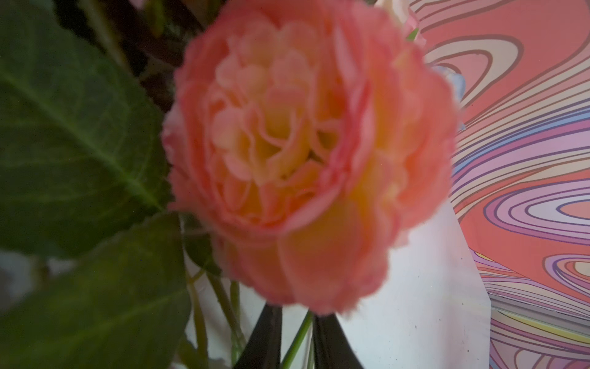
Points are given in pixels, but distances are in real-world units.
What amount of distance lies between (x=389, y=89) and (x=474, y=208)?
1.691ft

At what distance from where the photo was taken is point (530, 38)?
21.7 cm

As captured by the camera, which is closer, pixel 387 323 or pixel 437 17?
pixel 387 323

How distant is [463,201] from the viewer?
42.4 centimetres

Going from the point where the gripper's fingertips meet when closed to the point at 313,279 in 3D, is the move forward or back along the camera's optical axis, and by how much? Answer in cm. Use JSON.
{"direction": "back", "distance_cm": 4.4}

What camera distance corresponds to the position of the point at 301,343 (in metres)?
0.122

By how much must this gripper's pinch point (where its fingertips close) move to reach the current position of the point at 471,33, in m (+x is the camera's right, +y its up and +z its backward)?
(0.199, 0.207, -0.138)

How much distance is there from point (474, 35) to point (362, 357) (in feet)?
1.106

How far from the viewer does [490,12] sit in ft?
0.706

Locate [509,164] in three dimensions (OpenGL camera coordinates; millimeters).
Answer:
(340, 26, -327)

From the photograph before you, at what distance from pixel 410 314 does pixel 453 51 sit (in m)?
0.304

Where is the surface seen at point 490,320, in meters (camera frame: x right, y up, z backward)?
(0.606, -0.407, -0.642)

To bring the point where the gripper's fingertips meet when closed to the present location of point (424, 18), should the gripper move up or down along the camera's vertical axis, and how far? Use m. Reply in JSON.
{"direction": "up", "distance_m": 0.228}

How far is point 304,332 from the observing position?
126 mm

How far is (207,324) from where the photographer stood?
9.8 cm

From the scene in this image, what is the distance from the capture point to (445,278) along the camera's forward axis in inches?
13.57

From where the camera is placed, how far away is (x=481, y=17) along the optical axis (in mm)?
221

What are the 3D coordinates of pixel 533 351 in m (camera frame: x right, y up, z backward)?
(0.646, -0.432, -0.559)

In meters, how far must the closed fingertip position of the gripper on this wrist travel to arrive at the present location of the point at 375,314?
0.144

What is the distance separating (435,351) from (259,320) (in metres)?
0.361

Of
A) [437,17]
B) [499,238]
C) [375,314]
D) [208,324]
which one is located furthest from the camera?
[499,238]

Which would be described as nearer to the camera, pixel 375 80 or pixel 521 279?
pixel 375 80

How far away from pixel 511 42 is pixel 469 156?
0.169m

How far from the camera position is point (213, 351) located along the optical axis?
0.326 ft

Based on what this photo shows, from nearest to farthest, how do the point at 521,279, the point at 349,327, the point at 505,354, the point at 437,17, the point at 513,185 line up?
the point at 349,327
the point at 437,17
the point at 513,185
the point at 521,279
the point at 505,354

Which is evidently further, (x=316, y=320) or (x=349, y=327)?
(x=349, y=327)

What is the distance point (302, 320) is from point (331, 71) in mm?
138
